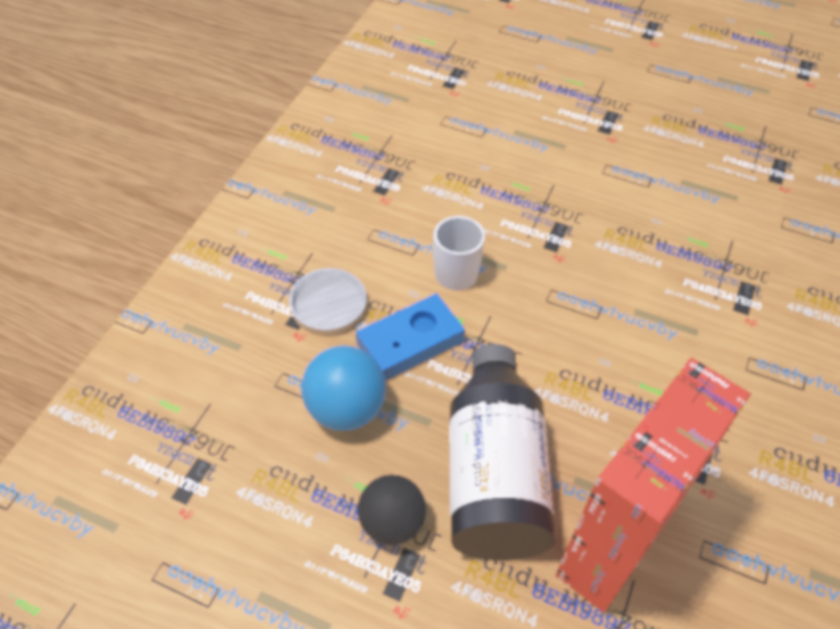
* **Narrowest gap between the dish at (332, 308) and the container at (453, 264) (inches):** 2
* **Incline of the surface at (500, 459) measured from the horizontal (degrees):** 4
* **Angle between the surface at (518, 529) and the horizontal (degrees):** 88
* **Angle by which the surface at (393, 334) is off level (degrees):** 1
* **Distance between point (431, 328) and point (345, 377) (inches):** 4
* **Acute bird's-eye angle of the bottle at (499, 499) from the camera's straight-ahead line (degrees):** 1
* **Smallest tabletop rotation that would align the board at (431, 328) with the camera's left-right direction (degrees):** 31
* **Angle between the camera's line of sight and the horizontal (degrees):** 54
